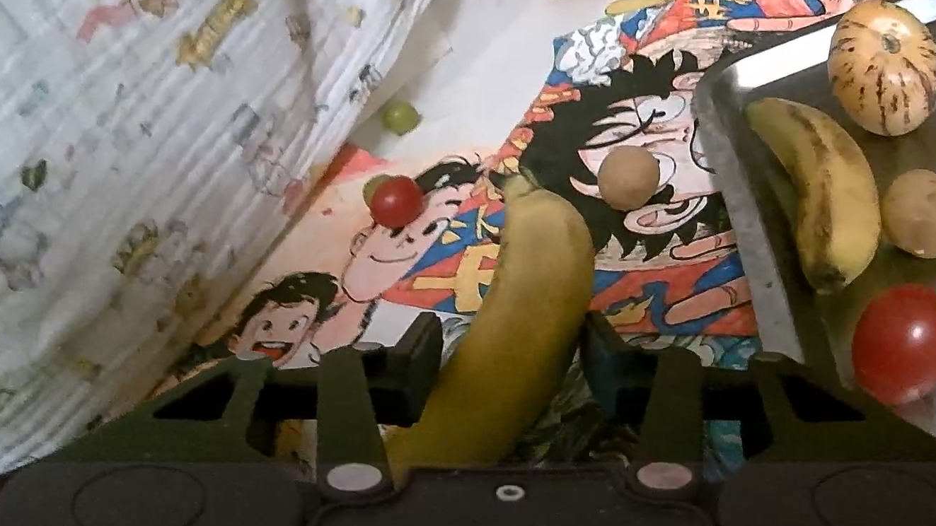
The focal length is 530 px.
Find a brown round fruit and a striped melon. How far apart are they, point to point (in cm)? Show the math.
Brown round fruit: pixel (629, 174), depth ≈ 21.6 cm
Striped melon: pixel (885, 68), depth ≈ 15.4 cm
Offset in the image plane ≈ 9.6 cm
Depth offset = 21.6 - 15.4 = 6.2 cm
Straight-line distance = sqrt(offset in the image plane^2 + depth offset^2) = sqrt(9.6^2 + 6.2^2) = 11.4 cm
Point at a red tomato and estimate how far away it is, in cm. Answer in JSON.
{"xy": [903, 343], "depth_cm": 9.8}
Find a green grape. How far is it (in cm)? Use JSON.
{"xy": [400, 117], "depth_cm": 41.7}
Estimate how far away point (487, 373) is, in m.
0.122
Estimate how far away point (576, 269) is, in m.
0.138
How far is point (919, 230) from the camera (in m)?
0.124
